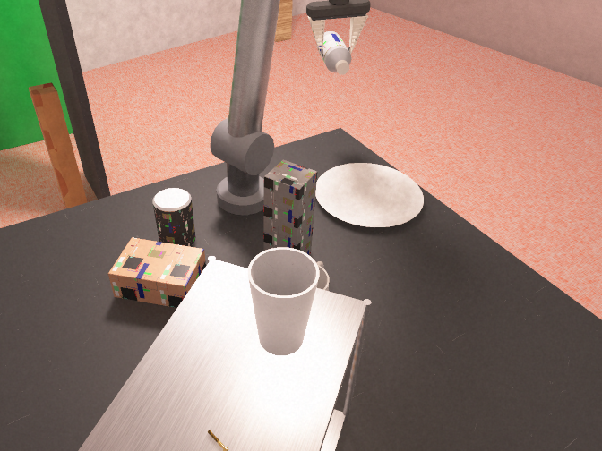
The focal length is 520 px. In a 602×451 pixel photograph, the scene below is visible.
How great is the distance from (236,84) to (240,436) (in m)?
0.71

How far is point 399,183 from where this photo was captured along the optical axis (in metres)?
1.25

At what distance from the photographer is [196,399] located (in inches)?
20.11

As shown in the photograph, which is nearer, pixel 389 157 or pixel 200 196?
pixel 200 196

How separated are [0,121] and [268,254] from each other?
2508 mm

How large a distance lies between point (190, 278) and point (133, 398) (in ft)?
1.36

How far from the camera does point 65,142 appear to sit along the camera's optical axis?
2.06 m

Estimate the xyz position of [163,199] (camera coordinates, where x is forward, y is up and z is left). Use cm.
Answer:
(100.2, 4.9, 26.6)

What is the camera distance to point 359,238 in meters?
1.11

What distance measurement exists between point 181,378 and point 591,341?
74.9 cm

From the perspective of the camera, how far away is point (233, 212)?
1.15 m

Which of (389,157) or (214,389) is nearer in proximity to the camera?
(214,389)

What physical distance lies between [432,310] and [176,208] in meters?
0.51

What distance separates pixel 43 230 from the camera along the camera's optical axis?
1.08 m

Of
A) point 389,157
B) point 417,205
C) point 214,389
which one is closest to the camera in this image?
point 214,389

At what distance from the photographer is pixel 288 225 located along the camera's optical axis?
958 millimetres

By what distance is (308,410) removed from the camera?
50.8 cm

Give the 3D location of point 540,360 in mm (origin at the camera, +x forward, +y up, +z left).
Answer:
(890, -228, -405)

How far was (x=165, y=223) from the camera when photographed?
3.288 ft

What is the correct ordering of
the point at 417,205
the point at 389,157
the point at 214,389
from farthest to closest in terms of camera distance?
the point at 389,157 → the point at 417,205 → the point at 214,389

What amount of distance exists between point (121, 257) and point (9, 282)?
0.23 m

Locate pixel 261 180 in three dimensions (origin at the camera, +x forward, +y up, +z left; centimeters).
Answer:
(119.8, 10.4, 9.2)
